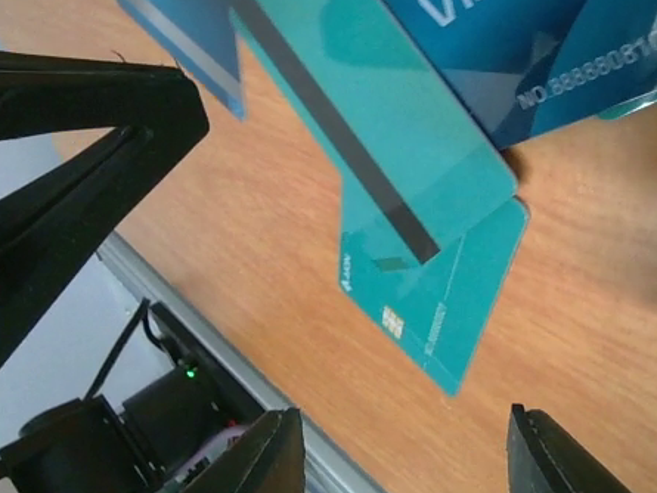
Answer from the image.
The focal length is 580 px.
- In normalised coordinates running from -1 at the right edge to +1 at the left edge, is the teal card located at 430,307's horizontal coordinate positive or negative?
= negative
- Suppose someone mistakenly exchanged the positions of the thin credit card located at 551,19 and the teal card located at 430,307. Would the thin credit card located at 551,19 end up on the right or left of the teal card located at 430,307 from this camera's view?
= left
- With scissors working up from the picture's bottom, which of the teal card located at 430,307 or the thin credit card located at 551,19 do they reach first?
= the teal card
- If objects in the photo were listed from top to bottom, which of the teal card located at 430,307 or the thin credit card located at 551,19 would come later?
= the teal card
